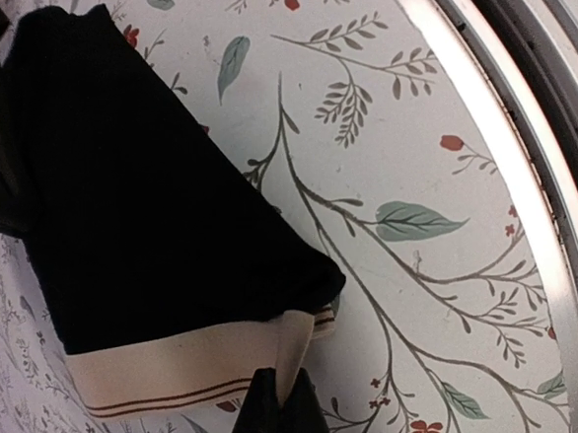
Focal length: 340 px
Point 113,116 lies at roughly 15 centimeters from the camera.
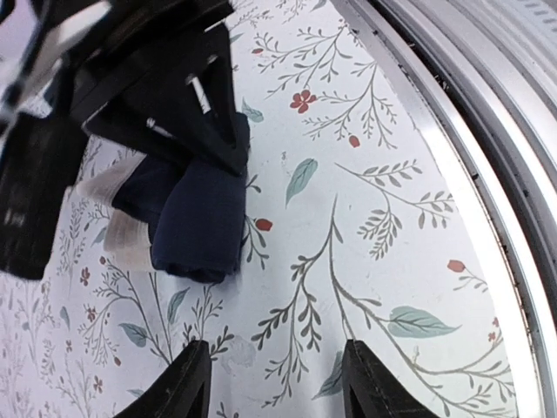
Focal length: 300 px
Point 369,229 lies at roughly 14 centimeters from the camera.
